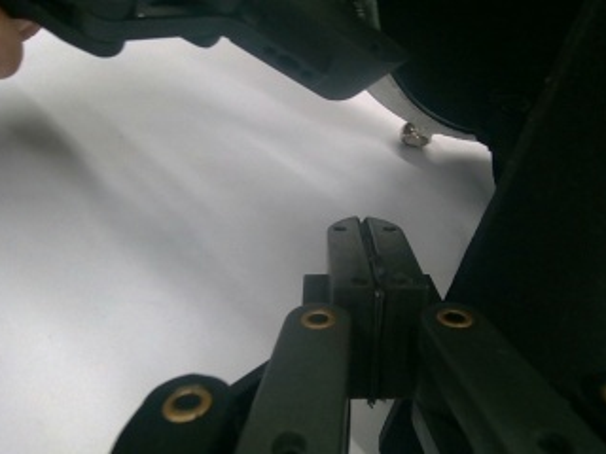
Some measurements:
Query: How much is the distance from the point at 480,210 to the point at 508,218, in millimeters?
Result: 74 mm
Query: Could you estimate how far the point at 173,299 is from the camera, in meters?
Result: 0.131 m
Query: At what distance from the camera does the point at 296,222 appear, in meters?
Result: 0.147 m
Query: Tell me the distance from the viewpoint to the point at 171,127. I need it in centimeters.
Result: 17.4 cm
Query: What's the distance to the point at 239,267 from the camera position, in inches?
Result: 5.4 in
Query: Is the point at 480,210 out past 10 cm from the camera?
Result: Yes
